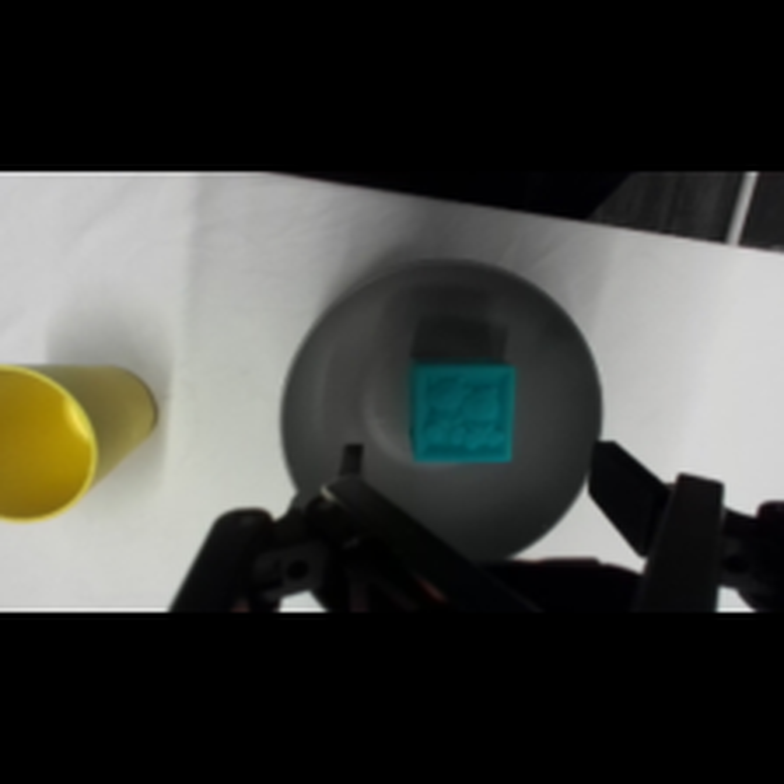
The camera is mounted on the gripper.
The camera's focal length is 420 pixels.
[request] Which of the blue cube at x=463, y=414 or the yellow cup could be slid right, as the camera sees it, without getting any closer to the other?
[reply] The blue cube
[request] If the arm must grab whichever item is horizontally nearer the left edge of the image, which does it take, the yellow cup or the blue cube at x=463, y=414?
[reply] The yellow cup
